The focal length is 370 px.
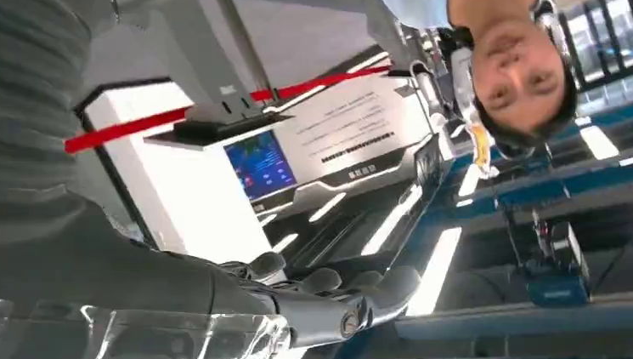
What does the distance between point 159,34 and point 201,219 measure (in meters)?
2.393

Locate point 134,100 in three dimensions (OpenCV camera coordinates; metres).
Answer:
(-1.628, -0.703, 3.354)

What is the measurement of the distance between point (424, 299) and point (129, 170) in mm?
2734

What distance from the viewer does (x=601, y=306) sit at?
1809 millimetres

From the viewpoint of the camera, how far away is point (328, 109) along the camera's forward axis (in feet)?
24.644

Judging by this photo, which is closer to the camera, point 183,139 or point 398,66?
point 183,139

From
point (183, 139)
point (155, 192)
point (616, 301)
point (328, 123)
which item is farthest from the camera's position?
point (328, 123)

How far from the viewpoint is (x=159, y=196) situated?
126.98 inches

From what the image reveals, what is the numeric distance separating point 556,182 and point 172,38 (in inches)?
156.40

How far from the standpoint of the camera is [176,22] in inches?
50.77

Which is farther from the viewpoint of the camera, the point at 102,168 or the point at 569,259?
the point at 102,168

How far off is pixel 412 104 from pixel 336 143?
68.03 inches

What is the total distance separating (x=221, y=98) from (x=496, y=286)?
2845mm

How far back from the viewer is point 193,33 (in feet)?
4.362

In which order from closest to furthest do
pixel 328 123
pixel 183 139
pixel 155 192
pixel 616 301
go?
pixel 183 139
pixel 616 301
pixel 155 192
pixel 328 123

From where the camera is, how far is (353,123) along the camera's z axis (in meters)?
7.397

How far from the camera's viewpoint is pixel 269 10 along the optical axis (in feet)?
10.400

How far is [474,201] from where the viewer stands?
13.995ft

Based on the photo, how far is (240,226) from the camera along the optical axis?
3773mm

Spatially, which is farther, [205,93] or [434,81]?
[434,81]

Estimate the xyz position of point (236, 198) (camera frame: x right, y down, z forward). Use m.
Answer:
(-0.828, 0.201, 3.850)

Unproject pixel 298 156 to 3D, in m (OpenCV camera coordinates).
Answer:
(-0.382, -0.484, 8.047)

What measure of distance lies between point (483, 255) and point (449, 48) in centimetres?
231.9
